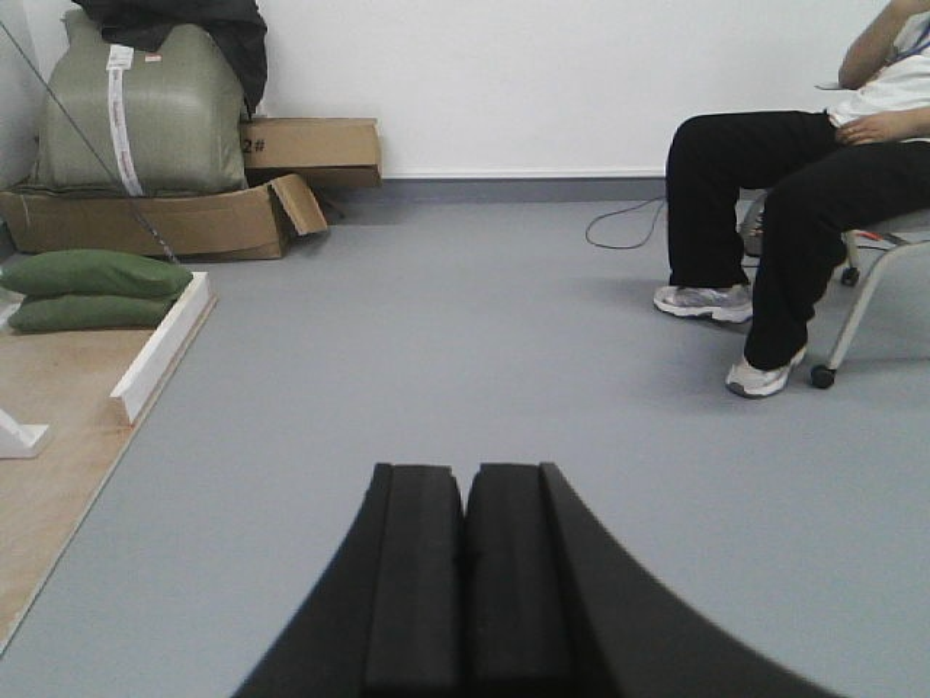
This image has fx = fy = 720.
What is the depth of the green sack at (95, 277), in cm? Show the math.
Actual size ≈ 12.2 cm
Edges: (95, 293), (96, 250)
Size in pixels = sqrt((96 - 95)^2 + (293 - 250)^2) = 43 px
Distance from the camera = focal length * actual size / size in pixels = 720 * 12.2 / 43 = 204.3 cm
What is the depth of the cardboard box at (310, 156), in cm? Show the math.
Actual size ≈ 23.8 cm
Edges: (310, 118), (310, 185)
Size in pixels = 185 - 118 = 67 px
Distance from the camera = focal length * actual size / size in pixels = 720 * 23.8 / 67 = 255.8 cm
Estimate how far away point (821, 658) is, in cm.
111.7
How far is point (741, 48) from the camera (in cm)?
264.3
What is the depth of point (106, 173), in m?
2.246
